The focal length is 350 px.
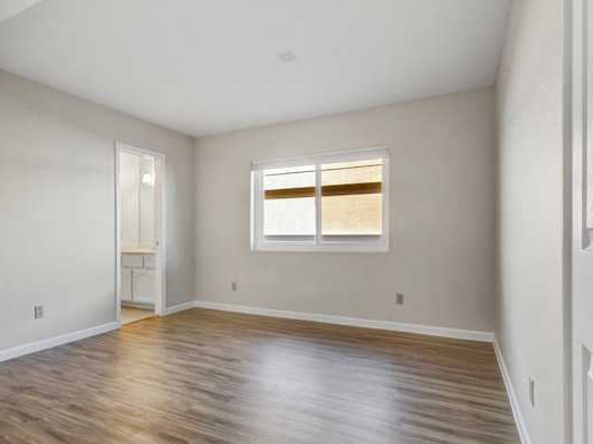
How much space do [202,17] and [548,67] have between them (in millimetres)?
1997

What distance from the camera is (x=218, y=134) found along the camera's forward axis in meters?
5.02

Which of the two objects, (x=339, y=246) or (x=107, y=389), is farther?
(x=339, y=246)

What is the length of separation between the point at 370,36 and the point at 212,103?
194cm

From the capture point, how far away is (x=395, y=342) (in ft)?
11.5

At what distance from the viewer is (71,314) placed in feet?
11.2

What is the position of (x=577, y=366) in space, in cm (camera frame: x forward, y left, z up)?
(85, -66, -34)

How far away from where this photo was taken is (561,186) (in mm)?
1174

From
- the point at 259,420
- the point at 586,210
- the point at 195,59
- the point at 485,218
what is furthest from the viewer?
the point at 485,218

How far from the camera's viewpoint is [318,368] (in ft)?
9.21

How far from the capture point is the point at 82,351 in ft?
10.2

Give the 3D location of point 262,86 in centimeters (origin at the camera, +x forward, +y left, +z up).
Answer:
(342, 35, 134)

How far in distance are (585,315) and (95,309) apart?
4123mm

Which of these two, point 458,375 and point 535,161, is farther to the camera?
point 458,375

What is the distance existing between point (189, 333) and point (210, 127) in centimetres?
271

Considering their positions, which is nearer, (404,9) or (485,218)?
(404,9)

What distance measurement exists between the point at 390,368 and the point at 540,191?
6.19ft

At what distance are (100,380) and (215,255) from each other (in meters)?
2.60

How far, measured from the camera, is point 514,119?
221cm

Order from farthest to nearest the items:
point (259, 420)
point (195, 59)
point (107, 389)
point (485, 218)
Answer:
point (485, 218) → point (195, 59) → point (107, 389) → point (259, 420)

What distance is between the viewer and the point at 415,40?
2667mm

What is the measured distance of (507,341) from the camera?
8.34 feet

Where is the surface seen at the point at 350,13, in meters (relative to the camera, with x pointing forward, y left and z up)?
(2.31, -0.35, 1.38)
